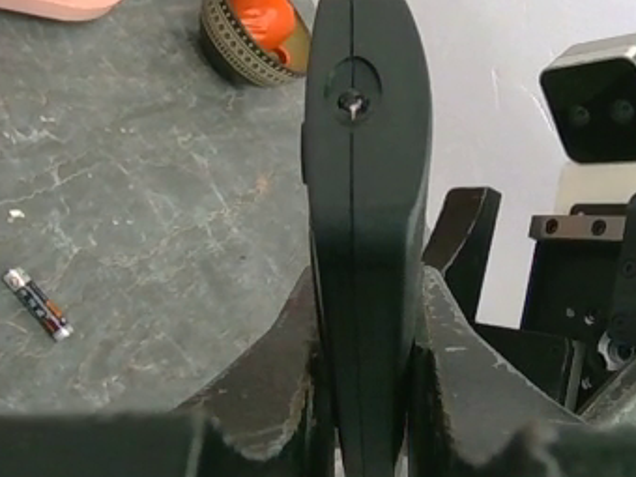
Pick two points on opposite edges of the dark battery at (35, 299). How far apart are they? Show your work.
Actual span ~ 4.3 cm
Edges: (9, 270), (68, 336)
Span in the image = sqrt((68 - 9)**2 + (336 - 270)**2) = 89 px
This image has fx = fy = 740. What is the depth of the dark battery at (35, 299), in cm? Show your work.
Distance from the camera = focal length * actual span / span in the image = 740 * 4.3 / 89 = 35.8 cm
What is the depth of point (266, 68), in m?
0.59
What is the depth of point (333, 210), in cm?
7.7
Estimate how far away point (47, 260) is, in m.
0.39
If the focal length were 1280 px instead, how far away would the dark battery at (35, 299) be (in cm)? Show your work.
Distance from the camera = focal length * actual span / span in the image = 1280 * 4.3 / 89 = 61.8 cm
